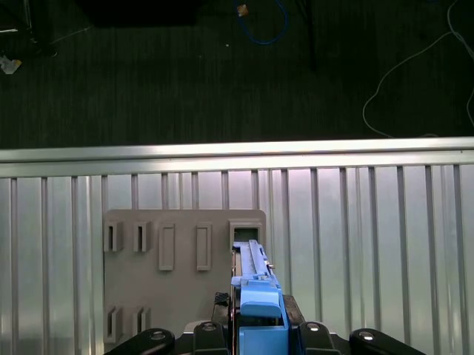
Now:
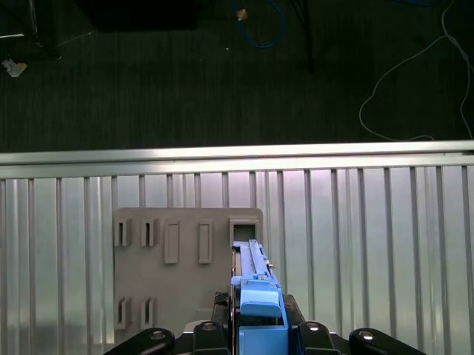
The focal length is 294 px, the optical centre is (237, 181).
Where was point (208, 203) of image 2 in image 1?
[206, 205]
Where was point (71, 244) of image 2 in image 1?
[57, 249]
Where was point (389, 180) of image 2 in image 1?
[403, 179]
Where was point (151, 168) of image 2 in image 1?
[145, 166]
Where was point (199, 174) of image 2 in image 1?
[197, 173]
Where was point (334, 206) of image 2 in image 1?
[343, 208]
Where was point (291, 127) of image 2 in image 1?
[293, 126]
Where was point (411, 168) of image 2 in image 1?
[426, 166]
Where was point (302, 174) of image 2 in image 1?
[308, 173]
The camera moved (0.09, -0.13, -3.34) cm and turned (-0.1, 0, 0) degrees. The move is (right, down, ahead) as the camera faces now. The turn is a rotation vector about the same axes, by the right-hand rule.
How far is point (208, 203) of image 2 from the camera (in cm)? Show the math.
Same point in image 1: (206, 205)
Lens distortion: small
With the camera's turn undone = (206, 205) rotated by (0.1, 0, 0) degrees = (206, 204)
Disparity in x = 206 - 208 = -2 px, too small to triangulate
Depth by eye ~ 42.0 cm
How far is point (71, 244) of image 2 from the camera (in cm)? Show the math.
Same point in image 1: (57, 249)
Lens distortion: small
With the camera's turn undone = (57, 249) rotated by (0.1, 0, 0) degrees = (57, 248)
Disparity in x = 57 - 71 = -14 px
Pixels from centre = 57 - 237 = -180 px
Depth = (focal length * move right - pixels from centre * move ahead) / disparity = (294 * 0.09 - (-180) * (-3.34)) / (-14) = (26.46 - 601.2) / (-14) = -574.74 / (-14) = 41.1 cm
